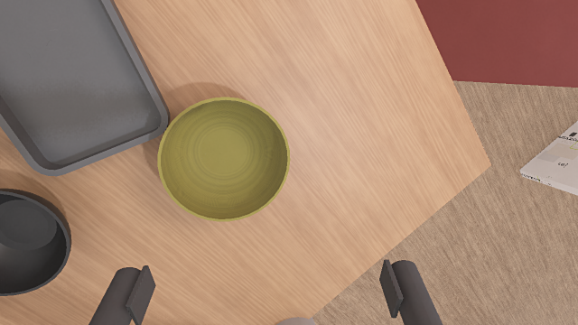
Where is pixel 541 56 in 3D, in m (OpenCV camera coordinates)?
(0.440, -0.185, 0.531)

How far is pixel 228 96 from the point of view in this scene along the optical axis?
35.4cm

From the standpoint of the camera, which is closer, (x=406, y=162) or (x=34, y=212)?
(x=34, y=212)

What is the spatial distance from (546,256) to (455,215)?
0.80m

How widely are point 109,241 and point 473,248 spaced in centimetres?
175.3

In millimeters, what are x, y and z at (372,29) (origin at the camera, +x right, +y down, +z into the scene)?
(103, -164, 375)

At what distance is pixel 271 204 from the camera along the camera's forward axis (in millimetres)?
409

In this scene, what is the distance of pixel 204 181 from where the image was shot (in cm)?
36.6

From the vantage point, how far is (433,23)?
0.69 m

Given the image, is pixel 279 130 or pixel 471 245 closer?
pixel 279 130

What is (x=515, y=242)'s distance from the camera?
5.501 ft

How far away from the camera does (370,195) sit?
0.45m

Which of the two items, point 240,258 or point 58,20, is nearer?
point 58,20

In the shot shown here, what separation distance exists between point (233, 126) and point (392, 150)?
8.91 inches

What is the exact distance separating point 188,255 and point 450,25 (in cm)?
68.4

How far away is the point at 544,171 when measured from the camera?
143.5cm

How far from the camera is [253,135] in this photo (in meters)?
0.37

